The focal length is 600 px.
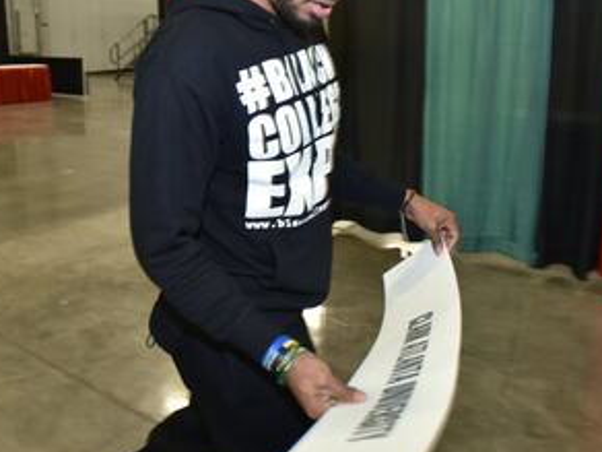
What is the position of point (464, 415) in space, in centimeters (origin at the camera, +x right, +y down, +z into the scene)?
(53, 60, 204)

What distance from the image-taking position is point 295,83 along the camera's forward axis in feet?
3.35

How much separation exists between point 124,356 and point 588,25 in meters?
2.52

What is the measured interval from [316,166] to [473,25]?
7.72 ft

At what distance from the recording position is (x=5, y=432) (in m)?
1.94

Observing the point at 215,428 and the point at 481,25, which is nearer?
the point at 215,428

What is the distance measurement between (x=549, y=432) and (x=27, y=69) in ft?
29.8

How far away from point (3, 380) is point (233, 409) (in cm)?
153

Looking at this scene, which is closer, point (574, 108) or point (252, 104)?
point (252, 104)

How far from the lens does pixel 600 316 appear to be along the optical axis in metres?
2.69

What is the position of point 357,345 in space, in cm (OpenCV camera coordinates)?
(22, 47, 249)

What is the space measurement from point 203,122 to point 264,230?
23 centimetres

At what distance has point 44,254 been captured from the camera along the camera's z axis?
3.35m

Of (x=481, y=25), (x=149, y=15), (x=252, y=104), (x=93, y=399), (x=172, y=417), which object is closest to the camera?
(x=252, y=104)

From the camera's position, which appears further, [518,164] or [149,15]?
[149,15]

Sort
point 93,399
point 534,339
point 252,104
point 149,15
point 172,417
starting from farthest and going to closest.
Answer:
1. point 149,15
2. point 534,339
3. point 93,399
4. point 172,417
5. point 252,104

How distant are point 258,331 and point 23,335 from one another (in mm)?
2004

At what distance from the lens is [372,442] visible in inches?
29.6

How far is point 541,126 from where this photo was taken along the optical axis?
9.81ft

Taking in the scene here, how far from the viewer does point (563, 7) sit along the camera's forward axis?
281 cm

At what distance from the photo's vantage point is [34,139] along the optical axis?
6.36 m

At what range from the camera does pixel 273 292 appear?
1045mm

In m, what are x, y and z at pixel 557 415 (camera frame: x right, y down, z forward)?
(0.83, 0.60, 2.05)
